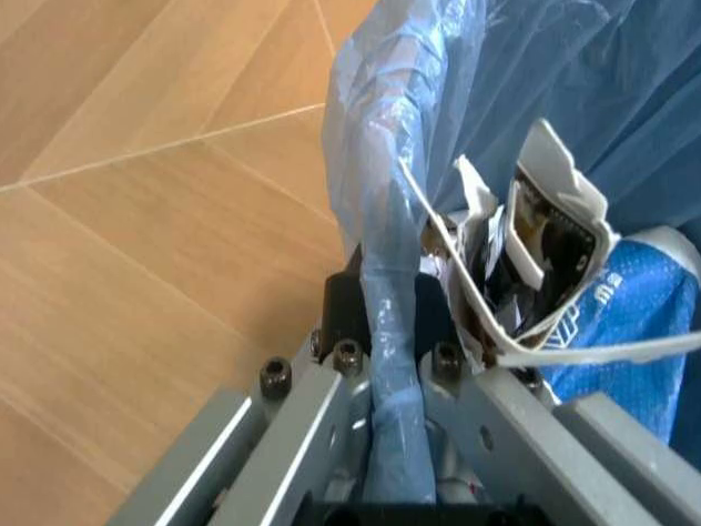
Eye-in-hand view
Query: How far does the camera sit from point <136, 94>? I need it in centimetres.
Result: 47.1
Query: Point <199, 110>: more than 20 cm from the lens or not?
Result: Yes.
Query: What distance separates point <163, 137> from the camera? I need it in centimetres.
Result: 45.5
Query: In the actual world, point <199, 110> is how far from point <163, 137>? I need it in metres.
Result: 0.052
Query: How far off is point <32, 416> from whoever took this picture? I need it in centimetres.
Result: 34.5
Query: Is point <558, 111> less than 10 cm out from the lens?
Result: No.
